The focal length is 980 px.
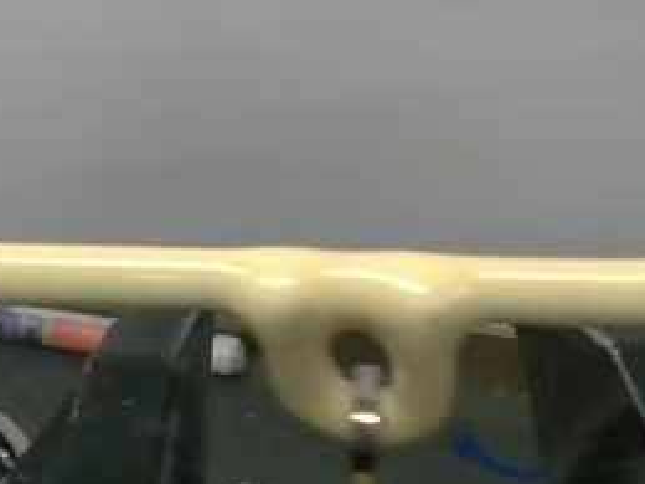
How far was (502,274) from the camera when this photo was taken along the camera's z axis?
0.276 ft

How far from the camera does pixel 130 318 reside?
0.092m

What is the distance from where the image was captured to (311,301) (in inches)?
3.44

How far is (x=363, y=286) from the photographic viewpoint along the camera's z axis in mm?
87

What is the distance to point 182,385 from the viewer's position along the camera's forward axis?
3.24 inches
